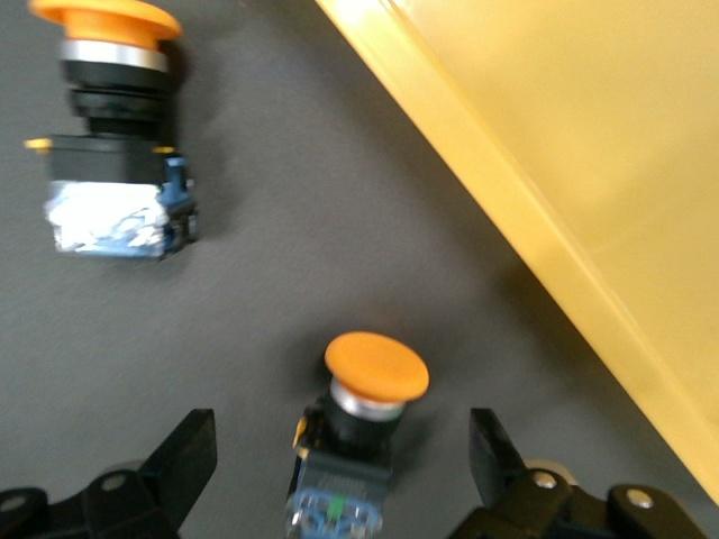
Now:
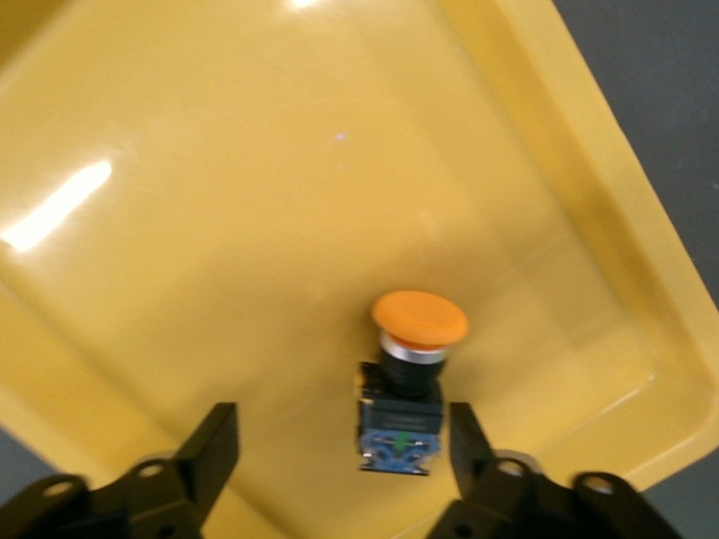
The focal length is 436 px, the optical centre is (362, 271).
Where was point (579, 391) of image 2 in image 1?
out of view
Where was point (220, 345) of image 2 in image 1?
[637, 68]
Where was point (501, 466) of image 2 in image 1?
on the gripper
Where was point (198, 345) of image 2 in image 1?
[609, 69]
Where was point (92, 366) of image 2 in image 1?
[472, 104]
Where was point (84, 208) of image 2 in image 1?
out of view
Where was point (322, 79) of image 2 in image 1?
out of view
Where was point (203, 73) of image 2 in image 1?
out of view
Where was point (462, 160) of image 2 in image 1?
out of view
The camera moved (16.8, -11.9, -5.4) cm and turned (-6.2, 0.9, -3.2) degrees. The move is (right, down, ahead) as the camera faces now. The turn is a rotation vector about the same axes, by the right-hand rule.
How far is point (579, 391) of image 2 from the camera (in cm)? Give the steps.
In image 1: out of view, so can't triangulate
Estimated depth ≈ 21.9 cm
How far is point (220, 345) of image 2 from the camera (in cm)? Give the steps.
In image 1: (637, 68)
Lens distortion: small
With the camera's turn undone = (637, 68) rotated by (6.2, -0.9, 3.2) degrees = (655, 27)
Disparity in x = 655 - 220 = 435 px
Pixels from centre = 655 - 362 = 293 px
Depth = (focal length · move right - pixels from centre · move ahead) / disparity = (436 · 16.8 - 293 · (-5.4)) / 435 = (7324.8 - (-1582.2)) / 435 = 8907 / 435 = 20.5 cm
